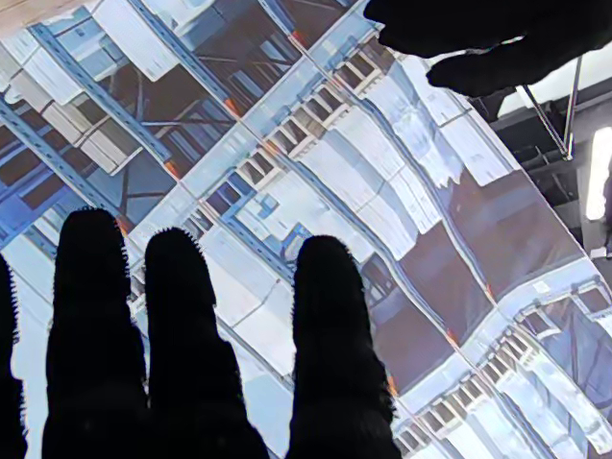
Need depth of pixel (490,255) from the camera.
It's about 99.1 cm away.

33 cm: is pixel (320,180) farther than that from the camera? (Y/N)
Y

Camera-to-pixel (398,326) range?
Maybe 73.0 cm.

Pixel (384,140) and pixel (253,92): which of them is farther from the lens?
Farther: pixel (384,140)

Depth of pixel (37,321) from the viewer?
Roughly 41.0 cm from the viewpoint.

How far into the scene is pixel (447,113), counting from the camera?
Estimated at 107.4 cm.

